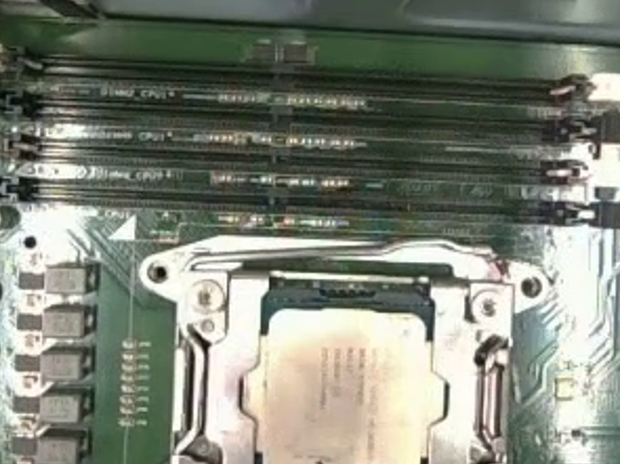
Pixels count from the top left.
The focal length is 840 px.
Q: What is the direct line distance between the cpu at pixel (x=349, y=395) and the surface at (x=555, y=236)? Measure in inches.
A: Looks like 2.7 in.
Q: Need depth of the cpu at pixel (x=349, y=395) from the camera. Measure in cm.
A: The camera is 20.7 cm from the cpu at pixel (x=349, y=395).
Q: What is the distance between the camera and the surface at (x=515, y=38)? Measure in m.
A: Estimated at 0.212 m.
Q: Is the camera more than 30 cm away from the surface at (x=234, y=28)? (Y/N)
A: N
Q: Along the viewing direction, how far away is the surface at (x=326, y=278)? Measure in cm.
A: Approximately 20.9 cm.
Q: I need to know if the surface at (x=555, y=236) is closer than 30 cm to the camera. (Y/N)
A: Y
